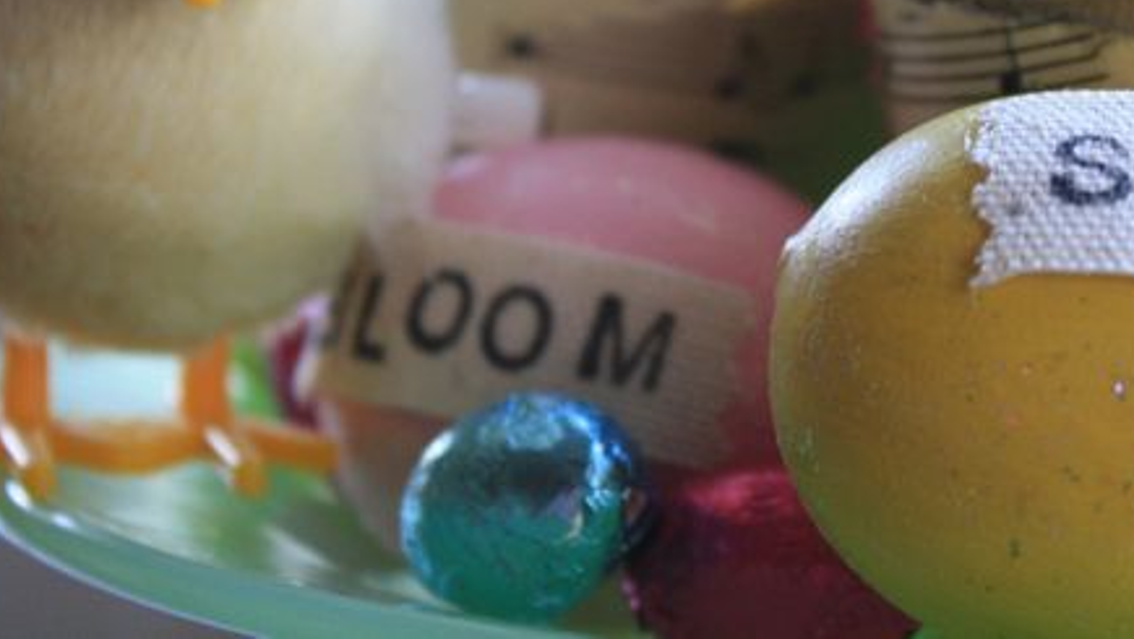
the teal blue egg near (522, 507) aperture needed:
19 millimeters
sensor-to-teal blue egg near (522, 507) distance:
235 millimeters
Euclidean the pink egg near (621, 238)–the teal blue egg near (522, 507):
36 millimeters
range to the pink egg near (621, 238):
265 millimeters
